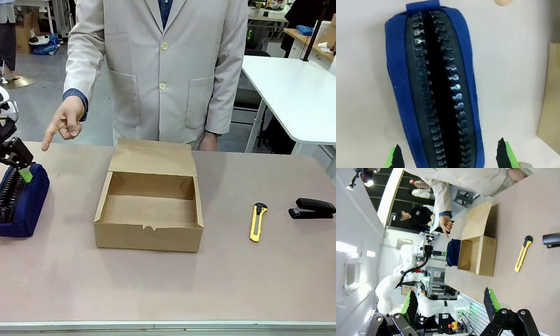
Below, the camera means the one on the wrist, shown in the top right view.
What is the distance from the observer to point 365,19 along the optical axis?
0.638 feet

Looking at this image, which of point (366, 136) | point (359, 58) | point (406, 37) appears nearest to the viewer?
point (406, 37)

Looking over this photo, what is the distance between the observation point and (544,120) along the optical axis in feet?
0.946

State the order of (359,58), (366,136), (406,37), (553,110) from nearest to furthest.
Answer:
1. (406,37)
2. (359,58)
3. (366,136)
4. (553,110)

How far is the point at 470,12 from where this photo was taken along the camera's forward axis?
22.3cm

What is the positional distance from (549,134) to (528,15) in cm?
20.8

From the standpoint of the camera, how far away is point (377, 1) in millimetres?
192

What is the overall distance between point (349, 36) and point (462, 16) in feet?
0.487

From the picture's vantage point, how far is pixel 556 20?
258 millimetres

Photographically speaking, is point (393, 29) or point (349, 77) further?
point (349, 77)

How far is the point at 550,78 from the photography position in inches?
10.66

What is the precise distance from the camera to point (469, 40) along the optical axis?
143 mm

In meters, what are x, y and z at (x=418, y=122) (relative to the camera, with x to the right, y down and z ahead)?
(-0.024, 0.032, 0.139)

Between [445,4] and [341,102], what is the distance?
0.195 m

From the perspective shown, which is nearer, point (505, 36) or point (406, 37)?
point (406, 37)

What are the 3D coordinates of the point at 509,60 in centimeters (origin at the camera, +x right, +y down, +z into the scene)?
(9.3, -3.6, 25.4)

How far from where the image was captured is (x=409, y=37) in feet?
0.414

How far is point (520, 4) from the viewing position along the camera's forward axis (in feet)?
0.775

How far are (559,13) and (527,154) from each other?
28.9 centimetres

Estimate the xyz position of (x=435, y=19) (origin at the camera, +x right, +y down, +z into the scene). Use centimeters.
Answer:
(-0.9, -5.1, 13.1)

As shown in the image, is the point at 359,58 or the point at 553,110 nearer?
the point at 359,58

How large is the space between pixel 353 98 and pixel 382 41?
8.8 cm
